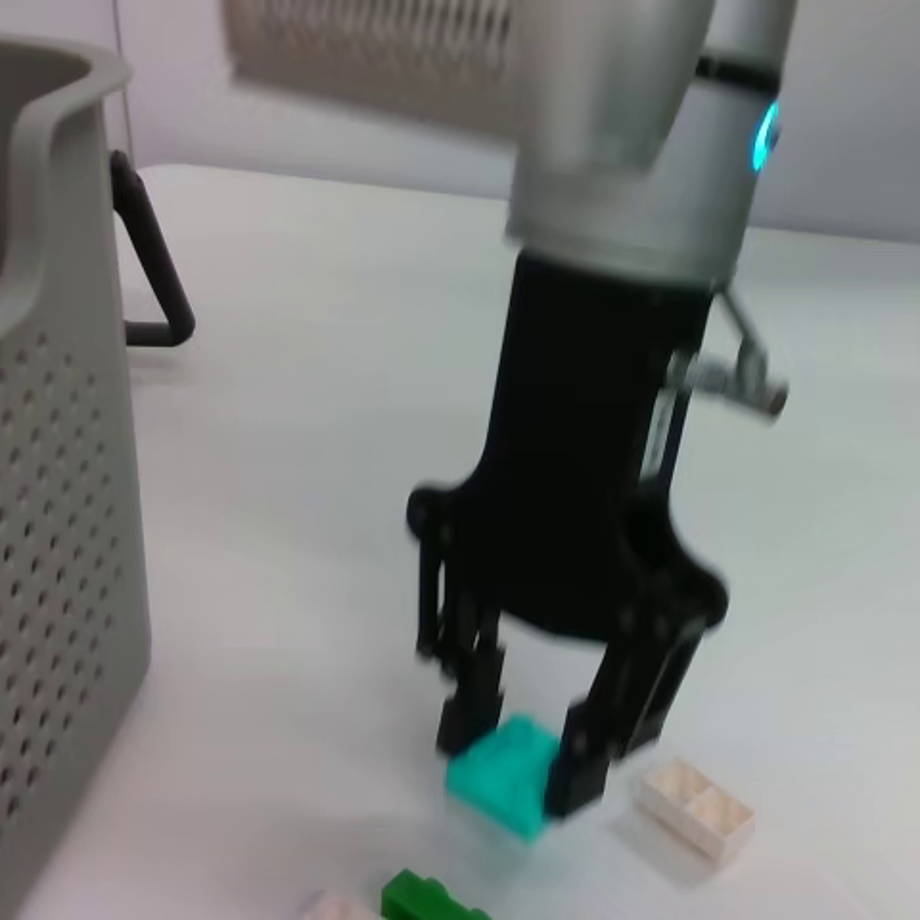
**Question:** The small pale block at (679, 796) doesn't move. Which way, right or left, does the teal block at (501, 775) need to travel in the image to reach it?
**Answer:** Right

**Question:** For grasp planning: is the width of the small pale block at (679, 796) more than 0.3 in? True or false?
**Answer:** True

